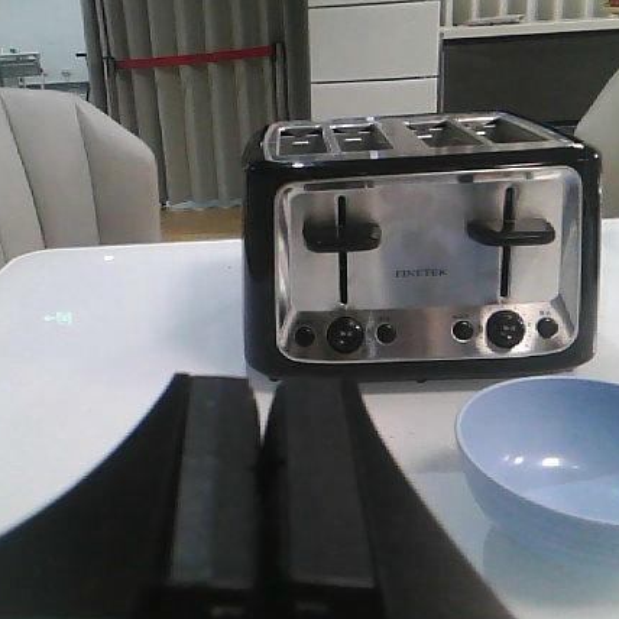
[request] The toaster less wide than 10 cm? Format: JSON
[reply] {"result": false}
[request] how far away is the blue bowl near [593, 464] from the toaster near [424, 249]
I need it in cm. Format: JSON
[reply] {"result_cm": 17.4}
